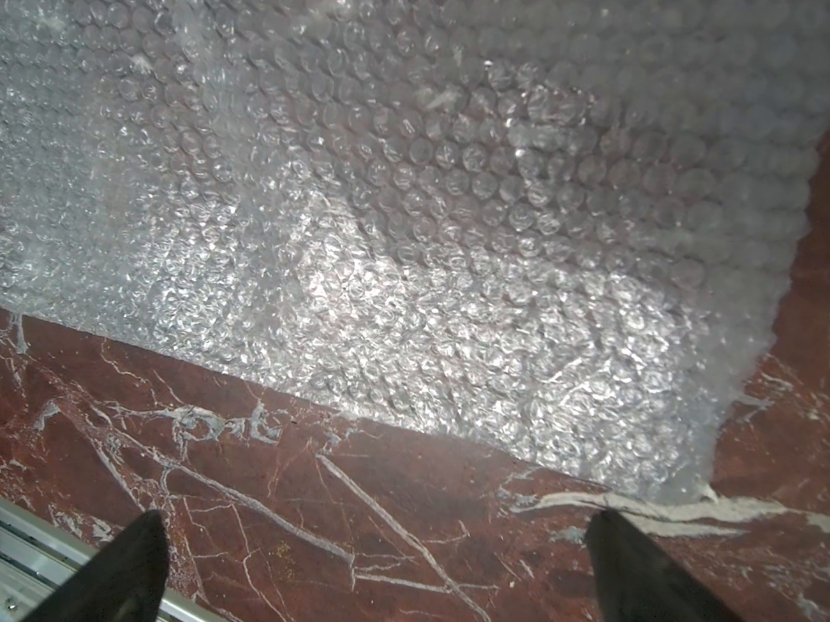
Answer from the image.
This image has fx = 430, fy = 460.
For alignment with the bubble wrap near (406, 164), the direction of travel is right.
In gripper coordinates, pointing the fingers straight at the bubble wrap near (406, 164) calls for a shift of 1.1 cm right and 5.1 cm up.
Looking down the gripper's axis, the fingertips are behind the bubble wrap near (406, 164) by 11.8 cm.
